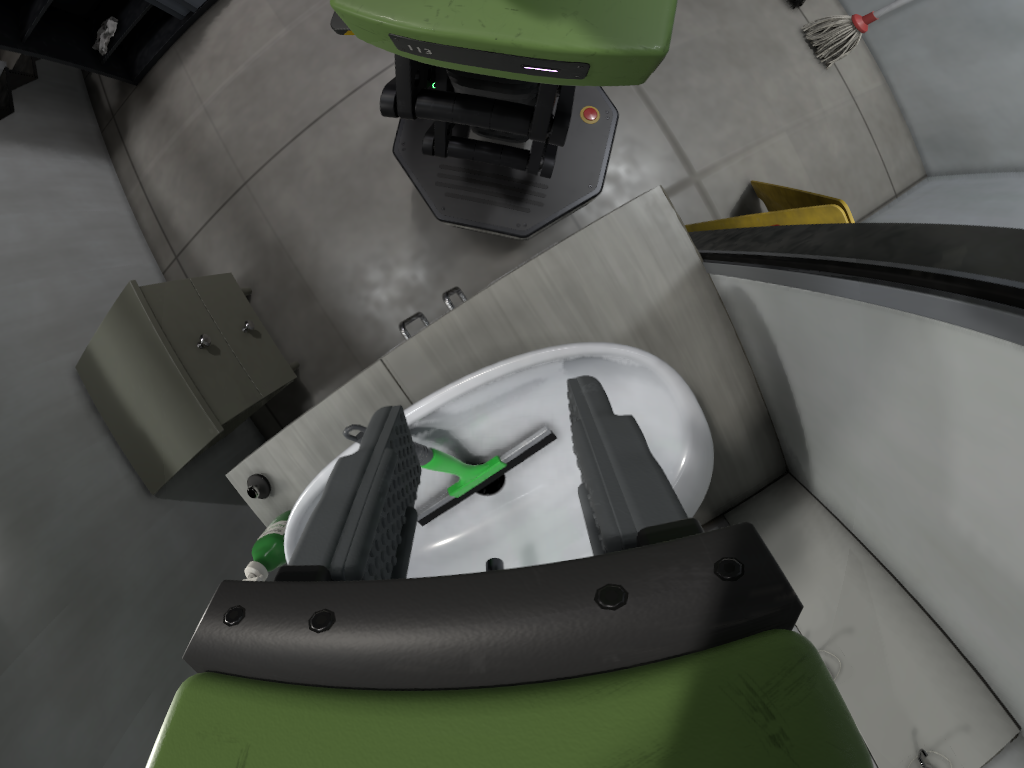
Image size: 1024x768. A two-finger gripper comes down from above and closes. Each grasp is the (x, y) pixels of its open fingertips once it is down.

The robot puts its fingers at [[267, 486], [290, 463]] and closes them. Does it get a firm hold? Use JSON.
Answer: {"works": false, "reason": "finger_hits_object"}

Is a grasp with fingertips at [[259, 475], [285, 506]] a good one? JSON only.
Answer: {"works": false, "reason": "slips"}

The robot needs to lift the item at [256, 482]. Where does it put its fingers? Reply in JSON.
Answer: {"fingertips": [[246, 470], [273, 499]]}

